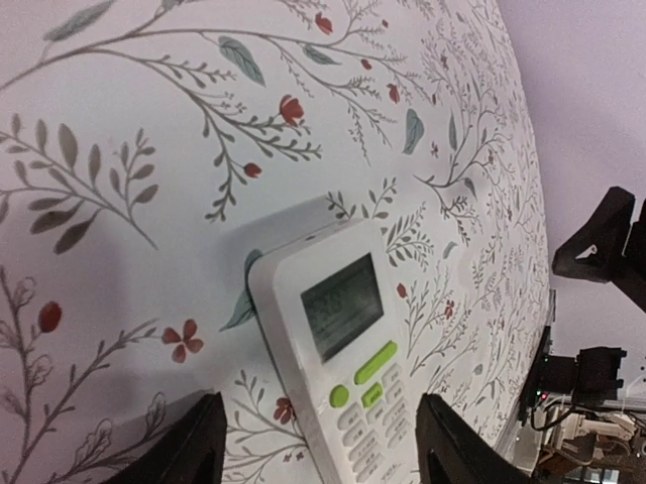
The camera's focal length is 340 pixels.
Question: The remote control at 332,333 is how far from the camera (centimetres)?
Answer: About 11.2 cm.

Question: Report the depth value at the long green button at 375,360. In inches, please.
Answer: 5.0 in, roughly.

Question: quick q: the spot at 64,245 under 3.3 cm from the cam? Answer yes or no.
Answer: No

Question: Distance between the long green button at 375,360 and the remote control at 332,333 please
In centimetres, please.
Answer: Just about 2.8 cm.

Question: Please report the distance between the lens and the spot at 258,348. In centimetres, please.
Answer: Roughly 10.9 cm from the viewpoint.

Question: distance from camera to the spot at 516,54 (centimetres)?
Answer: Somewhere near 48.0 cm.

